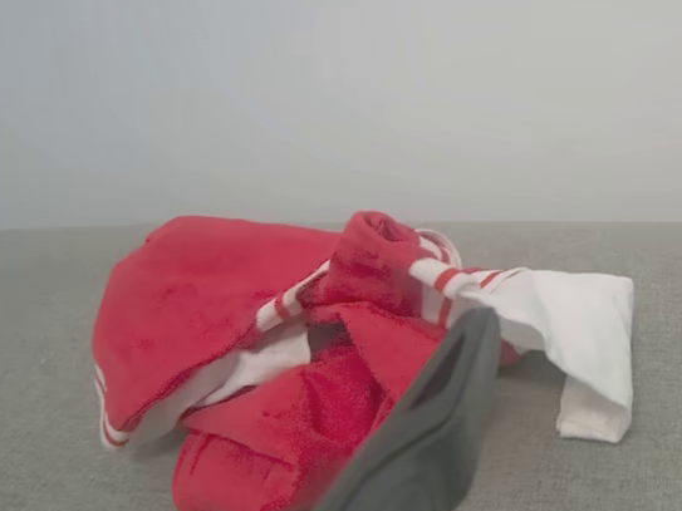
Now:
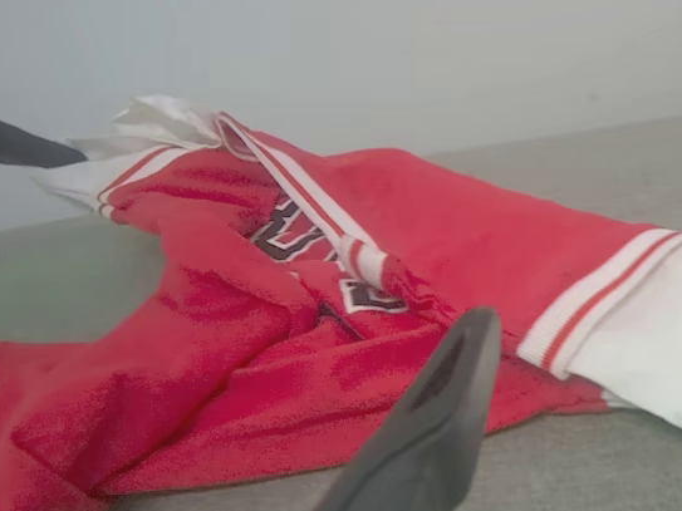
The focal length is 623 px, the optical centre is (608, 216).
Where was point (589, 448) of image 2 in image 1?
out of view
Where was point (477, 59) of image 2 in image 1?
out of view
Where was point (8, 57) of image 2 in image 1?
[316, 72]
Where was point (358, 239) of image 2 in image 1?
moved
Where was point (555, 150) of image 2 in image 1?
out of view
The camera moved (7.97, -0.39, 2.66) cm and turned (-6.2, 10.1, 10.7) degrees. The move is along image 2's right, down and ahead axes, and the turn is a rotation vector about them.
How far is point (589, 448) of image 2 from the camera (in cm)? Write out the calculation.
Match in image 1: out of view, so can't triangulate
Depth by eye ≈ 21.2 cm
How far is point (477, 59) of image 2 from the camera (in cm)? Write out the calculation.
Match in image 1: out of view, so can't triangulate
Depth by eye ≈ 53.9 cm
